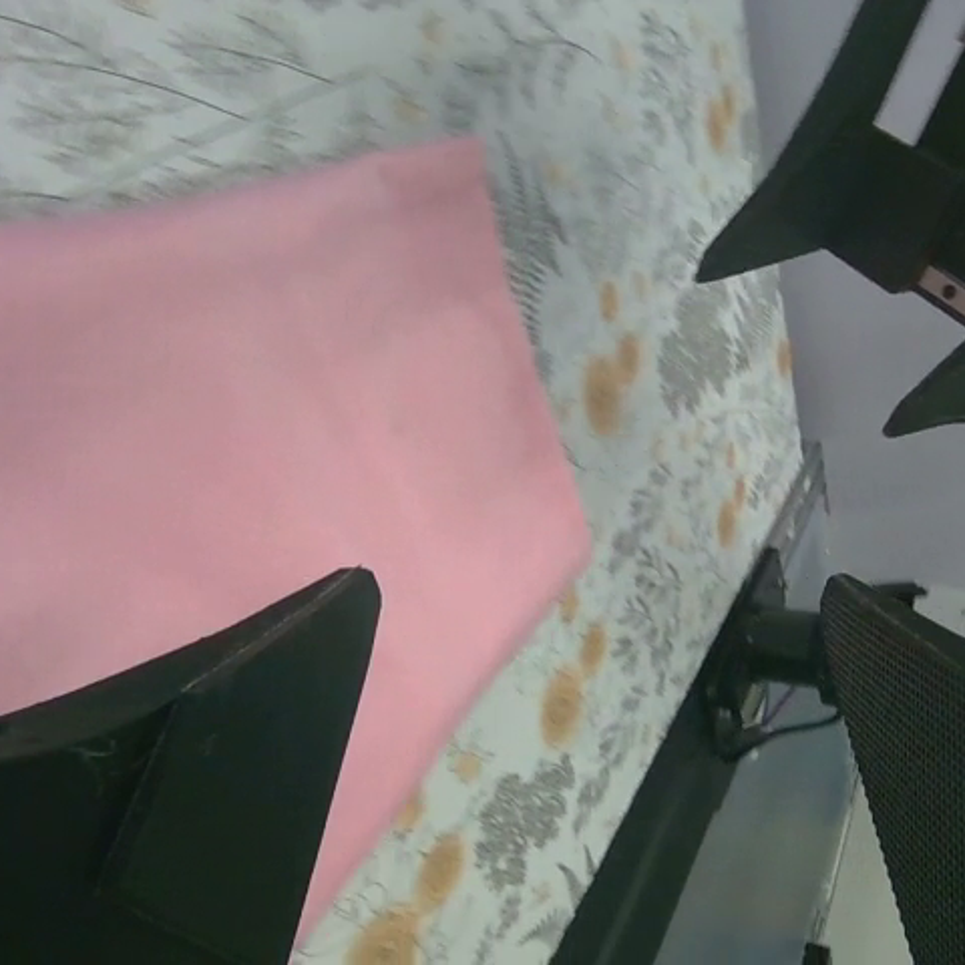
[request] For the pink cloth at (250, 391) to end up at the floral cloth at (612, 109), does it shift right or left? Answer in JSON.
[reply] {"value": "right"}
[request] which direction in depth does the floral cloth at (612, 109) travel to get to the pink cloth at (250, 391): farther from the camera or closer to it? Answer in JSON.
[reply] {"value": "closer"}
[request] Assuming the pink cloth at (250, 391) stays put, should the floral cloth at (612, 109) be carried down or up in the picture to reach it? Answer in JSON.
[reply] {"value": "down"}
